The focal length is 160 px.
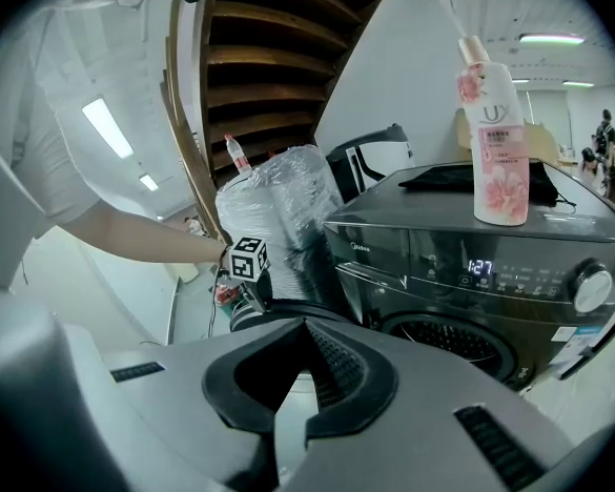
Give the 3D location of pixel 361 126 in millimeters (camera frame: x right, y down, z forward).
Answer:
(506, -1127, 1241)

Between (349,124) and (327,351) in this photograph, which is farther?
(349,124)

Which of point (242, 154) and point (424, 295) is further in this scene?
point (242, 154)

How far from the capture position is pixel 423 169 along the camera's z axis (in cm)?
46.6

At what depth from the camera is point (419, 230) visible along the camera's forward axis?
196 mm

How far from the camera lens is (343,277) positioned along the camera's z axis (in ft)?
1.371

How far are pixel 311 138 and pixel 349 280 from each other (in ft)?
5.957

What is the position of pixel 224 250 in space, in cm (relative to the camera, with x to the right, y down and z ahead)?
(-19.6, 1.2, 35.3)

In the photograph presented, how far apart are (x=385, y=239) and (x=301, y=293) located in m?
0.608

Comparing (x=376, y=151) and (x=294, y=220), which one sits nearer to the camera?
(x=294, y=220)

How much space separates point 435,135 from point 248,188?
4.765 ft

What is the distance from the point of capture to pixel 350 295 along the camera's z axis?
44.0cm

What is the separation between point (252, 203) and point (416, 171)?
0.645 metres

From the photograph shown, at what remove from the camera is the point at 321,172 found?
714mm

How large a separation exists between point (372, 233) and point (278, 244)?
0.482 meters

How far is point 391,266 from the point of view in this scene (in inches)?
10.53

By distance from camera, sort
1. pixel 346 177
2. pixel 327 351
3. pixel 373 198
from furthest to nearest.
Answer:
pixel 346 177
pixel 373 198
pixel 327 351

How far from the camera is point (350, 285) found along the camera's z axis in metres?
0.408

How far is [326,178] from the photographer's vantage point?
740mm

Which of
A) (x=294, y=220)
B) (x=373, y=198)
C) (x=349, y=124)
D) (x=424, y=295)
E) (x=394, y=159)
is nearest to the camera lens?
(x=424, y=295)

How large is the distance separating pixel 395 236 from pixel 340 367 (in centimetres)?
21.5

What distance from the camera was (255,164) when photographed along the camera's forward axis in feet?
4.939

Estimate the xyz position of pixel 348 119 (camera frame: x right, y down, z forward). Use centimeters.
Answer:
(39.6, -123.0, 126.6)
